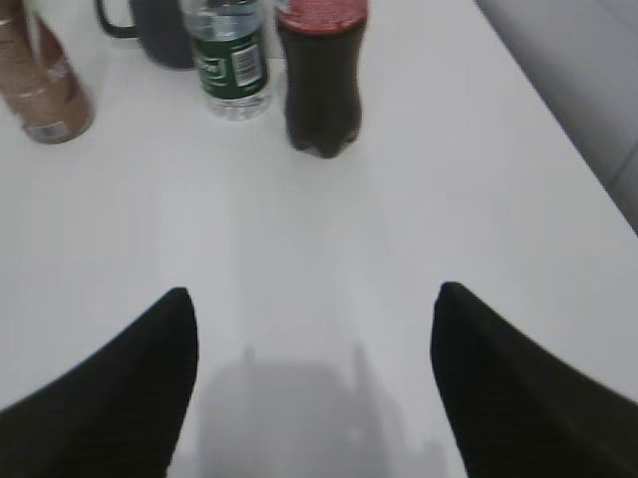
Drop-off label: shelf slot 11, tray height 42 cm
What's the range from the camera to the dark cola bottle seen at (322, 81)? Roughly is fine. 28cm
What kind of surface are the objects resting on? They are resting on a smooth, plain white surface.
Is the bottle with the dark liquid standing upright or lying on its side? Standing upright
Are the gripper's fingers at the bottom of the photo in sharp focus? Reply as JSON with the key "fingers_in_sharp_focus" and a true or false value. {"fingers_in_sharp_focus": false}
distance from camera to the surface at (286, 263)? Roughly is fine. 30cm
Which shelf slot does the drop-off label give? The drop-off label gives shelf slot 11.
